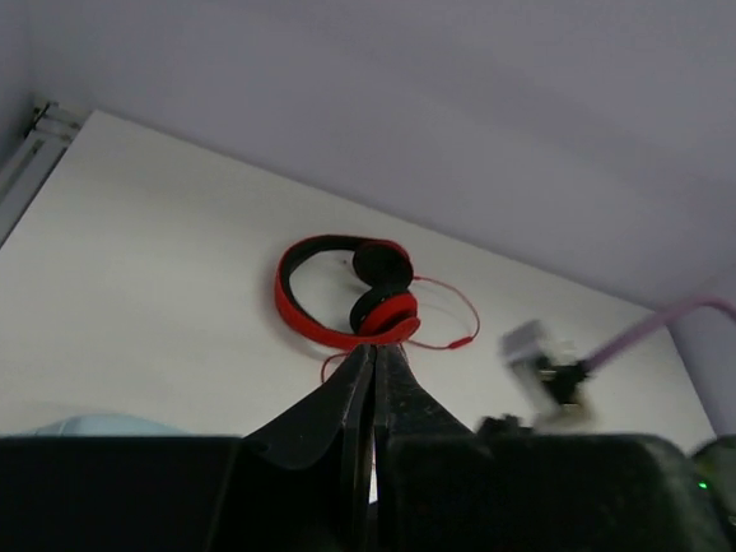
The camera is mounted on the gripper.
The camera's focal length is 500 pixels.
Distance from the fingertips to the red-and-black headphones located at 383,316: 44 centimetres.
